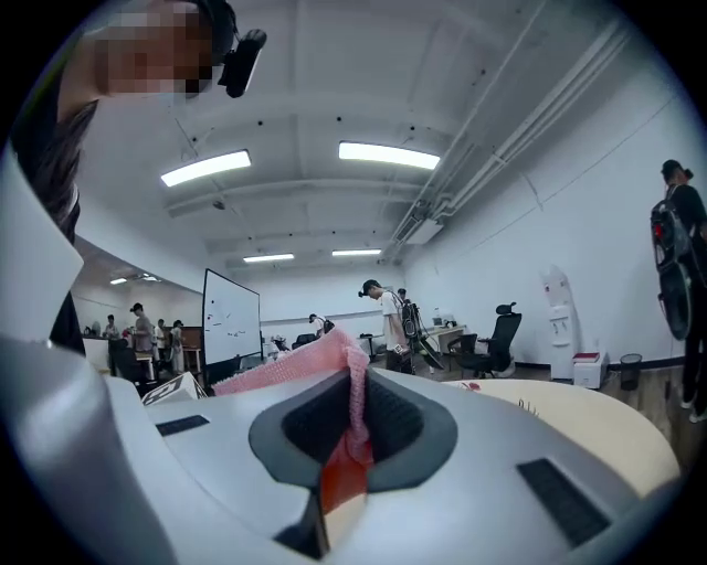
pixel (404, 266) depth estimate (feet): 19
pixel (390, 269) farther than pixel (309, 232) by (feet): 5
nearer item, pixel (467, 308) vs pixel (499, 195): pixel (499, 195)
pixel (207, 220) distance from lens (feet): 10
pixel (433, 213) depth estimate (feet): 10
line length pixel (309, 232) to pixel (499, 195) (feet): 14
